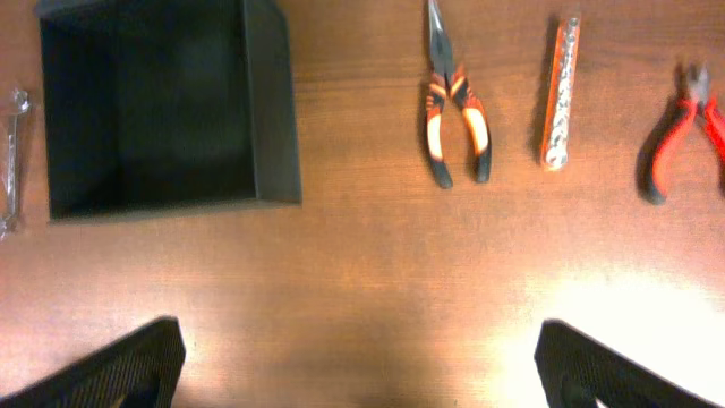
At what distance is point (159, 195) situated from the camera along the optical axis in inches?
15.06

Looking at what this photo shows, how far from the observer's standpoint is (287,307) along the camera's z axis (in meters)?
0.355

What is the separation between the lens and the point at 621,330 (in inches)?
11.74

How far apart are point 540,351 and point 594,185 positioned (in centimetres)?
26.4

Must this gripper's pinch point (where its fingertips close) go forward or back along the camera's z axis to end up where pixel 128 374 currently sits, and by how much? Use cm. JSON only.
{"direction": "back", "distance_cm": 2.2}

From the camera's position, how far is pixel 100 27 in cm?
34.8

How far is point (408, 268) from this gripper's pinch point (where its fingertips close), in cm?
24.4

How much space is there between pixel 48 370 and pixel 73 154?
0.836 ft

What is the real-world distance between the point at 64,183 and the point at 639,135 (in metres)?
0.495

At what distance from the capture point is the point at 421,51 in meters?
0.335

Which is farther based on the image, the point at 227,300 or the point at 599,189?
the point at 227,300

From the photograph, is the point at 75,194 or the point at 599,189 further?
the point at 75,194

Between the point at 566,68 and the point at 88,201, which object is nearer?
the point at 566,68

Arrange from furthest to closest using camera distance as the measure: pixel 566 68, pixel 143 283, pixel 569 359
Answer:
1. pixel 143 283
2. pixel 566 68
3. pixel 569 359

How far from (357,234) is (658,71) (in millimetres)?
285

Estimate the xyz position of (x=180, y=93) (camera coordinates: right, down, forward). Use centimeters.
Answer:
(-18.6, -11.4, 38.1)

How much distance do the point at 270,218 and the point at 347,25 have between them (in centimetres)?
20.0

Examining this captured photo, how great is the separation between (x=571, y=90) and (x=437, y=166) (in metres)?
0.126

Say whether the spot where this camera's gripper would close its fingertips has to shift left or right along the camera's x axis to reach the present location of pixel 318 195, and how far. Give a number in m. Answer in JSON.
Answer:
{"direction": "left", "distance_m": 0.038}

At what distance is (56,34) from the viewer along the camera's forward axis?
1.084 ft

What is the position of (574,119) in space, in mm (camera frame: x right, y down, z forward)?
(182, -70, 309)

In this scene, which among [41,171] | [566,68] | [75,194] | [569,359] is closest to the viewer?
[569,359]

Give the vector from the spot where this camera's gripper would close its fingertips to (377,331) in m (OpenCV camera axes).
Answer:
(0.017, 0.083, 0.242)

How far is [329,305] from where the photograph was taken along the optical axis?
0.347m

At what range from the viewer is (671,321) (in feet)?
0.956

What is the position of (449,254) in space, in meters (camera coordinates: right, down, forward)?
(0.080, 0.046, 0.326)

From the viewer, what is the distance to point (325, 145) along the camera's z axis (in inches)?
13.80
